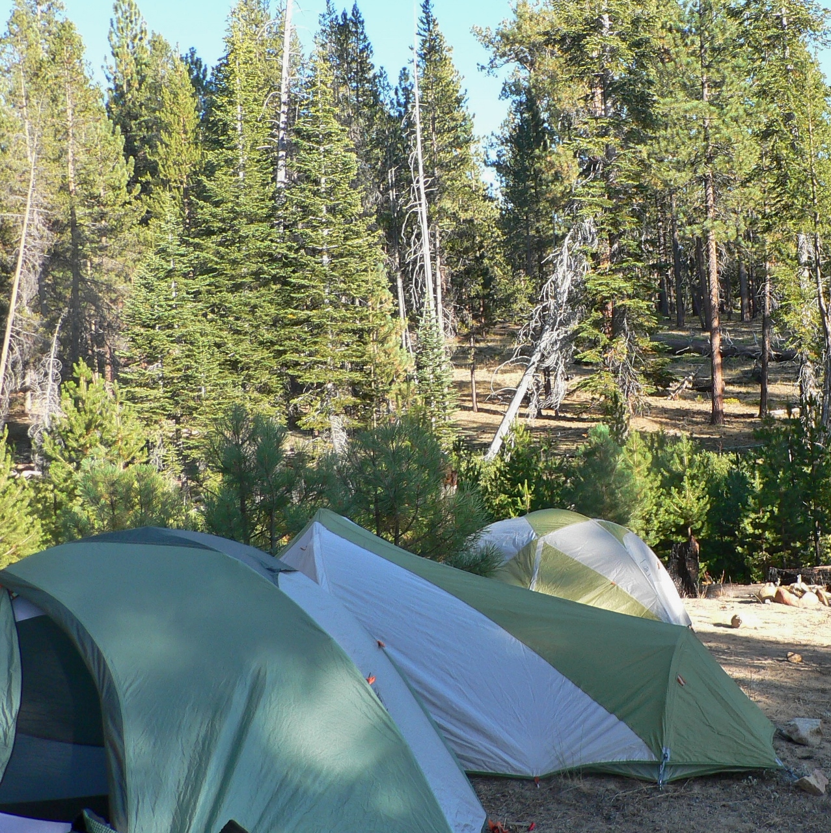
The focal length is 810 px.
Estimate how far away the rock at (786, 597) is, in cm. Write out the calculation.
Endpoints: (774, 595), (800, 602)
Real span ≈ 31.0 cm
Span in the image = √((800 − 774)² + (602 − 595)²) = 27 px
Distance from the camera = focal length × real span ÷ span in the image = 810 × 31.0 ÷ 27 = 930.0 cm
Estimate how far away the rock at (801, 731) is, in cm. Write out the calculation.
Endpoints: (780, 730), (822, 733)
Real span ≈ 25.8 cm
Span in the image = √((822 − 780)² + (733 − 730)²) = 42 px
Distance from the camera = focal length × real span ÷ span in the image = 810 × 25.8 ÷ 42 = 497.6 cm
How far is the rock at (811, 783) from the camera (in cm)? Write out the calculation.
Endpoints: (798, 779), (825, 792)
Real span ≈ 15.7 cm
Span in the image = √((825 − 798)² + (792 − 779)²) = 30 px
Distance from the camera = focal length × real span ÷ span in the image = 810 × 15.7 ÷ 30 = 423.9 cm
